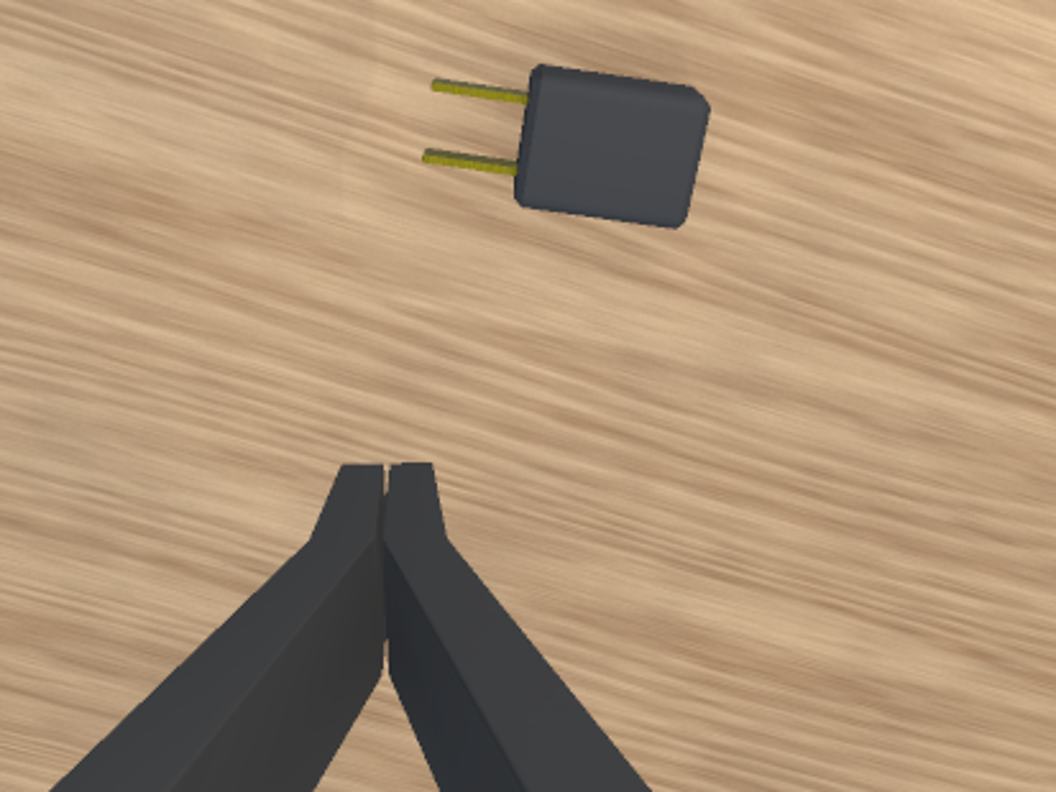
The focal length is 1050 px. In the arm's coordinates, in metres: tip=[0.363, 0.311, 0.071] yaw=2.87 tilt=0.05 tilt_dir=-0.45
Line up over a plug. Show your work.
Plug: at (597, 144)
Spot straight below the gripper: (429, 328)
Gap right in the image ≈ 0.031 m
Gap up in the image ≈ 0.041 m
Image right, in the arm's axes = (cos(yaw), sin(yaw)) = (cos(2.87), sin(2.87)) = (-0.963, 0.268)
Image up, in the arm's axes = (-sin(yaw), cos(yaw)) = (-0.268, -0.963)
Move = gap right × image right + gap up × image up = 0.031 × (-0.963, 0.268) + 0.041 × (-0.268, -0.963) = (-0.041, -0.031) m
Target = tip + move = (0.363, 0.311) + (-0.041, -0.031) = (0.322, 0.280) m
Distance to move = √((-0.041)² + (-0.031)²) = 0.051 m
Lined up before moving (within 0.02 m)? 0.051 ≥ 0.02, so no
